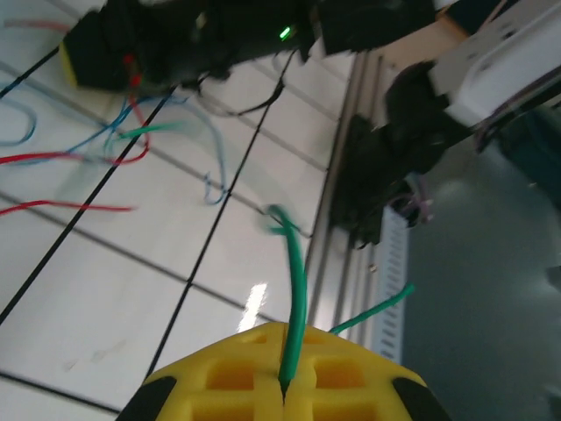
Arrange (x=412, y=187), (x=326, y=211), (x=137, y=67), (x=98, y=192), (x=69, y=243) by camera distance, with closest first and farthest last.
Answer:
1. (x=137, y=67)
2. (x=69, y=243)
3. (x=98, y=192)
4. (x=326, y=211)
5. (x=412, y=187)

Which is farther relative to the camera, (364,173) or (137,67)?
(364,173)

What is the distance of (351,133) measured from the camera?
18.75 inches

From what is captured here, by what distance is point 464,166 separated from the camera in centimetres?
61.5

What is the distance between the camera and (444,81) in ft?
1.045

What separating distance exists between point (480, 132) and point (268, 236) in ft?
1.701

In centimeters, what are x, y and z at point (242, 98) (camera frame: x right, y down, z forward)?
(-4.3, -13.5, 41.0)

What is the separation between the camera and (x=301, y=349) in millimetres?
69

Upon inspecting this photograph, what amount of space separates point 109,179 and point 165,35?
0.409 ft

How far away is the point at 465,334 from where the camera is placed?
0.425 meters

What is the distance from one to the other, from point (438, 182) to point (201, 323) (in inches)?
17.21

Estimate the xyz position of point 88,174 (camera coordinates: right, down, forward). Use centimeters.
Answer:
(-15.6, -3.1, 28.3)

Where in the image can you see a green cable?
(297, 281)

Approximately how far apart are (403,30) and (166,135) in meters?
0.225

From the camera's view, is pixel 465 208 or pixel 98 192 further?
pixel 465 208

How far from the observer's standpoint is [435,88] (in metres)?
0.326

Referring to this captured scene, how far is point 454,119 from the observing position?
1.062 feet

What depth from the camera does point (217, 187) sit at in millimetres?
340
